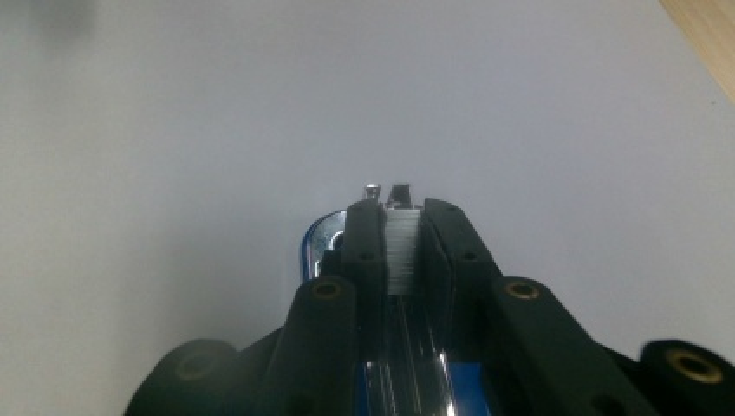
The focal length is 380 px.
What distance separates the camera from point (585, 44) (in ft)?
0.70

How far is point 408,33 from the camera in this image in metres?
0.21

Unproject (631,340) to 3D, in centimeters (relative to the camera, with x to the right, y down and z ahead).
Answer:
(10.0, 5.1, 14.1)

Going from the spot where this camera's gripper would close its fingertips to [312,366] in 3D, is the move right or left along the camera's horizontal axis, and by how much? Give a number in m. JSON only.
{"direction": "left", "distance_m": 0.016}

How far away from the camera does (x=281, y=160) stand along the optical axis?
16.5cm

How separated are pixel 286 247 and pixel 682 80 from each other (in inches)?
8.97

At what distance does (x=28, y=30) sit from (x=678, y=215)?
32.2 centimetres

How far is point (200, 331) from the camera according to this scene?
132mm

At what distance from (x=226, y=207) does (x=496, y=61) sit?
6.17 inches

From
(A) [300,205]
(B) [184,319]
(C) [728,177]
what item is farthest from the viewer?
(C) [728,177]

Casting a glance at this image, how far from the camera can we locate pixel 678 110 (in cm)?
19.5

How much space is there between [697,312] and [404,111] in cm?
14.7

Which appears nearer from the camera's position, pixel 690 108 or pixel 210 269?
pixel 210 269

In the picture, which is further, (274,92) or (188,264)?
(274,92)

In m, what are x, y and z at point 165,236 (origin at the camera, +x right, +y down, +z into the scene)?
(-0.078, 0.011, 0.146)

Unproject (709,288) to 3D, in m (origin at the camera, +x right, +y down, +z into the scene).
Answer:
(0.140, 0.033, 0.153)

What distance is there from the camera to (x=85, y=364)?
12.5 centimetres

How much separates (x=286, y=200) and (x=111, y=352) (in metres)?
0.08

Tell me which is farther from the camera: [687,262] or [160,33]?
[160,33]

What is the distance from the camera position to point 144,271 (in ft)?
0.46

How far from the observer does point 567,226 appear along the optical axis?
0.16 m

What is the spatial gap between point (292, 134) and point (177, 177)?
0.170ft

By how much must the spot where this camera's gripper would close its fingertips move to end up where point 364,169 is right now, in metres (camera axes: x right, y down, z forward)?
(-0.010, -0.023, 0.053)

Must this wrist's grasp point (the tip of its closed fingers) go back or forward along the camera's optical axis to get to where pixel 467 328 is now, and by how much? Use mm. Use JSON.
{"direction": "back", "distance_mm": 37}

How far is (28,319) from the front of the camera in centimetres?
13.0

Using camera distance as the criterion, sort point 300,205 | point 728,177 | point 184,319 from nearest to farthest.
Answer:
point 184,319 → point 300,205 → point 728,177

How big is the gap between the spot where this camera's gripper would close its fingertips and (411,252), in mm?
13
